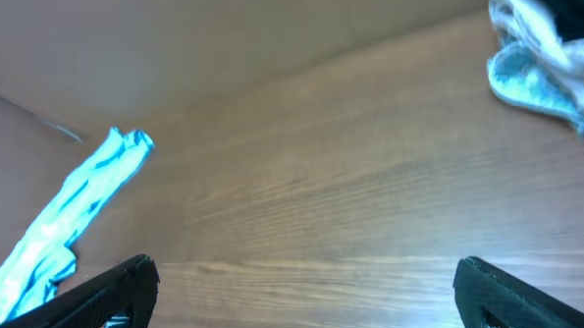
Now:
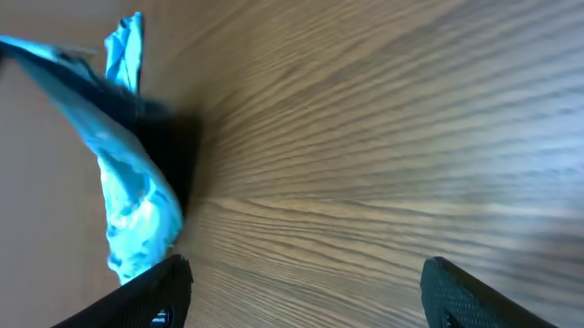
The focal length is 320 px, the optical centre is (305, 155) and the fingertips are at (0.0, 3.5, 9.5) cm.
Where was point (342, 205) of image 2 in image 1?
[327, 262]
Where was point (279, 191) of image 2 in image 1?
[271, 255]
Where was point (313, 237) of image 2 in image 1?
[297, 284]
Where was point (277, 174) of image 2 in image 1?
[271, 243]
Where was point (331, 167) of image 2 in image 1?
[320, 238]
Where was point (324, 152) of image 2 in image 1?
[315, 229]
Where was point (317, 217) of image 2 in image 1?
[303, 270]
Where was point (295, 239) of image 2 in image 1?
[280, 287]
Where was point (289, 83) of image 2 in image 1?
[295, 187]
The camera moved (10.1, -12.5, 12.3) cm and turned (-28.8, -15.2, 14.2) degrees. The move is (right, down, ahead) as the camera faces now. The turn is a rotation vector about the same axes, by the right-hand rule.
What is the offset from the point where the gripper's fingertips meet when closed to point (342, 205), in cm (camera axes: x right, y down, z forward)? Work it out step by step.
Match in image 1: (327, 262)
Lens distortion: small
Corrected for the turn = (327, 262) rotated by (28.8, 15.2, -14.2) degrees = (421, 79)
Disparity in y = 79 - 205 = -126 px
Pixels from centre = 79 - 155 = -76 px
Depth = (focal length × move down - pixels from centre × move ahead) / disparity = (320 × (-12.5) - (-76) × 12.3) / (-126) = (-4000 - (-934.8)) / (-126) = -3065.2 / (-126) = 24.3 cm
Right of the camera = (x - centre x) × depth / focal length = (342 - 305) × 24.3 / 320 = 2.8 cm
Down from the camera = (y - centre y) × depth / focal length = (205 - 155) × 24.3 / 320 = 3.8 cm
From the fingertips = (right, down, depth) - fingertips = (2.8, 3.8, 24.3) - (0.0, 3.5, 9.5) = (2.8, 0.3, 14.8) cm
Between the fingers? no
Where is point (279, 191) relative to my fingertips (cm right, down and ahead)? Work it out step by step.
Match in image 1: (271, 255)
Lens distortion: small
Corrected for the turn = (271, 255) rotated by (28.8, 15.2, -14.2) degrees = (362, 86)
Disparity in y = 86 - 191 = -105 px
Pixels from centre = 86 - 155 = -69 px
Depth = (focal length × move down - pixels from centre × move ahead) / disparity = (320 × (-12.5) - (-69) × 12.3) / (-105) = (-4000 - (-848.7)) / (-105) = -3151.3 / (-105) = 30.0 cm
Right of the camera = (x - centre x) × depth / focal length = (279 - 305) × 30.0 / 320 = -2.4 cm
Down from the camera = (y - centre y) × depth / focal length = (191 - 155) × 30.0 / 320 = 3.4 cm
From the fingertips = (right, down, depth) - fingertips = (-2.4, 3.4, 30.0) - (0.0, 3.5, 9.5) = (-2.4, -0.1, 20.5) cm
Between the fingers? no
